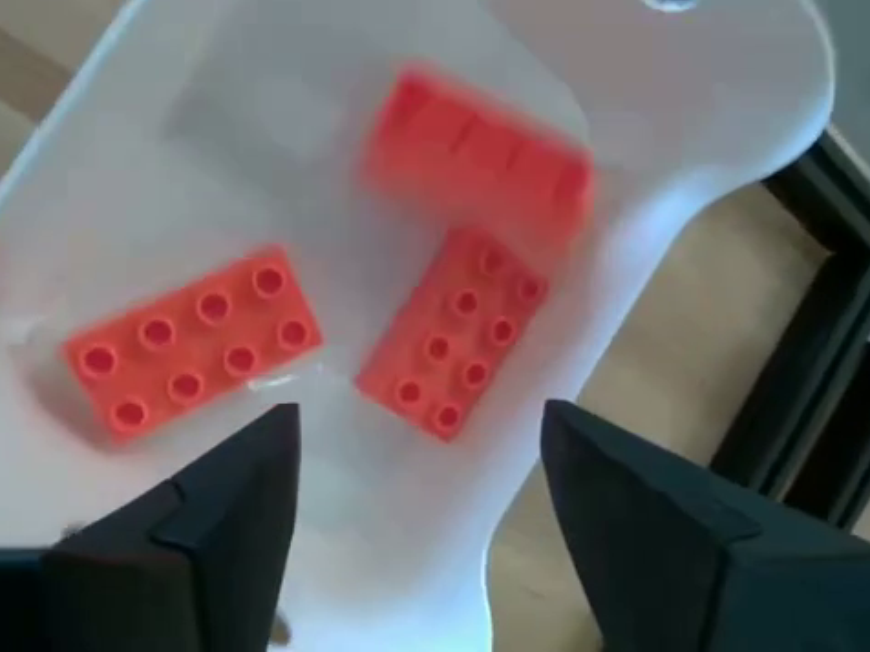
<question>how far is the hand from the red studded block @ (483, 168) at the finger tips
Give it in mm. Roughly is fine. Digits only.</question>
<answer>120</answer>
